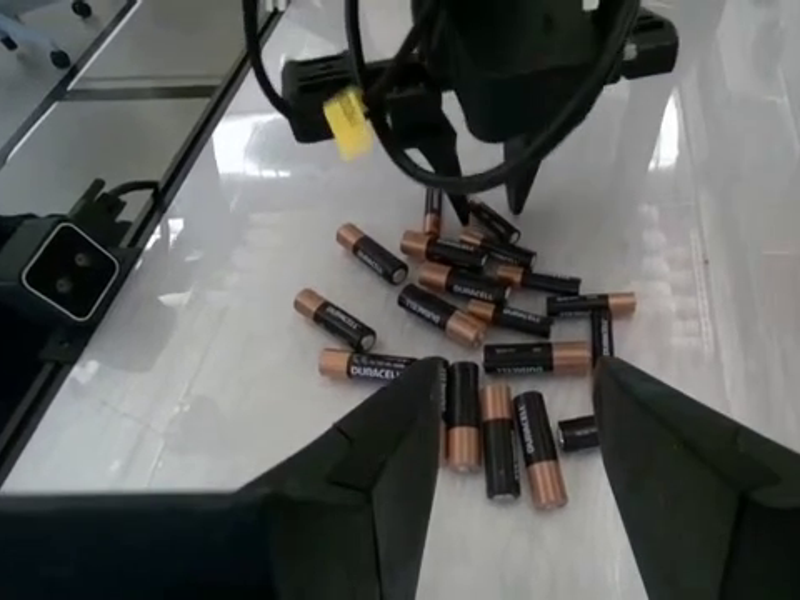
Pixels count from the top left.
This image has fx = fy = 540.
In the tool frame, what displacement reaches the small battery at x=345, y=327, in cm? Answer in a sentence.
Go 7.1 centimetres to the left, 5.4 centimetres down and 15.2 centimetres forward.
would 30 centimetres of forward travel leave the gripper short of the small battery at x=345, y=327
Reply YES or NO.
NO
